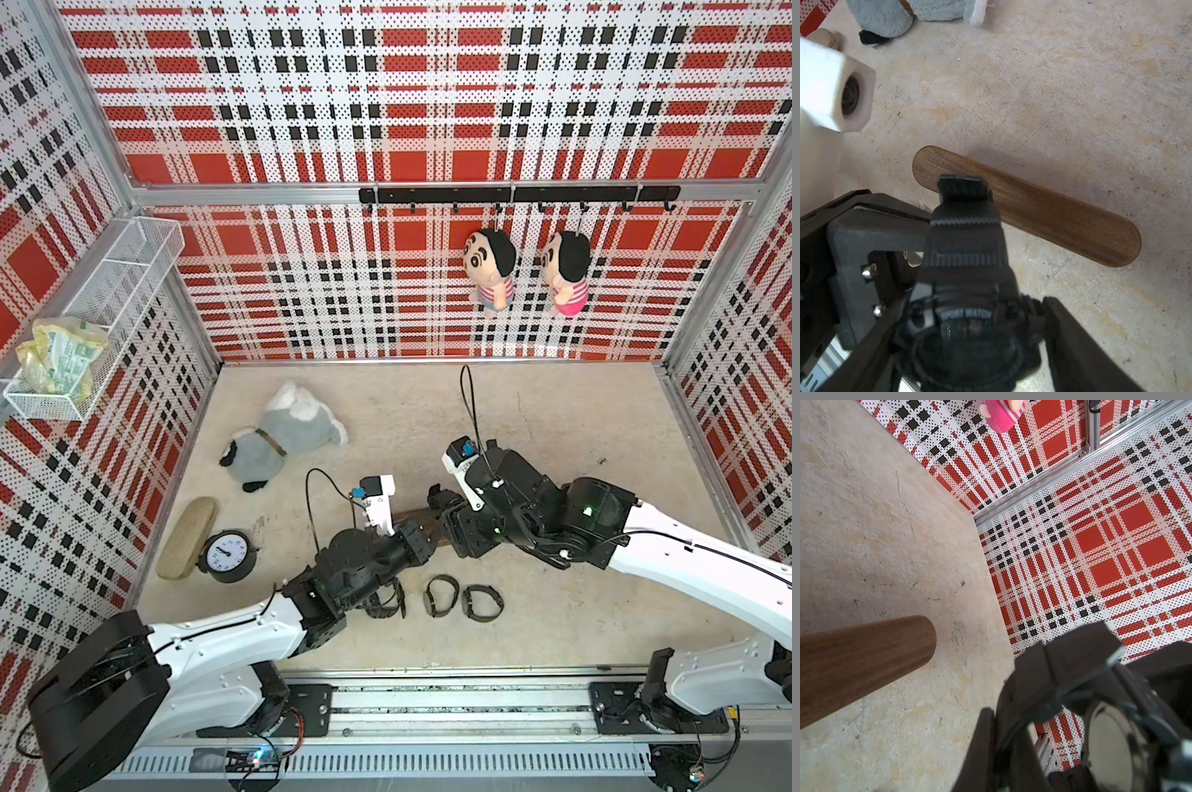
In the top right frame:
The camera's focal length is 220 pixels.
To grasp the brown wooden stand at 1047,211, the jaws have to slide right.
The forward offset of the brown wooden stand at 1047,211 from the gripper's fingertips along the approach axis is 13.5 centimeters.
